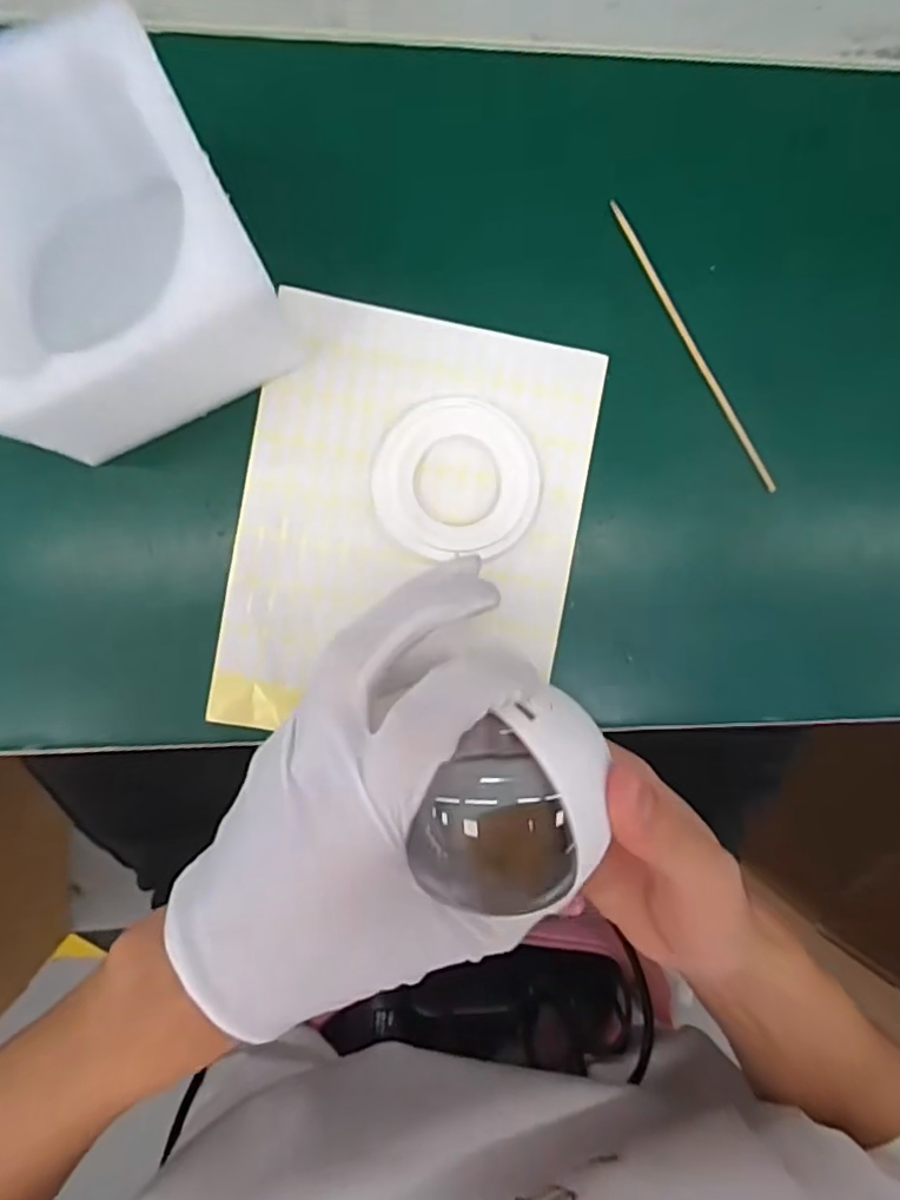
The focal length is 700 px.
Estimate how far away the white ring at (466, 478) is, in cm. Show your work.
Edge pixels: (370, 478), (542, 479)
Actual span ≈ 7.6 cm
Apparent span = sqrt((542 - 370)^2 + (479 - 478)^2) = 172 px
Distance = focal length * actual span / apparent span = 700 * 7.6 / 172 = 30.9 cm
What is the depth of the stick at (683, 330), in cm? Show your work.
Edge pixels: (611, 201), (772, 493)
Actual span ≈ 15.4 cm
Apparent span = sqrt((772 - 611)^2 + (493 - 201)^2) = 333 px
Distance = focal length * actual span / apparent span = 700 * 15.4 / 333 = 32.4 cm
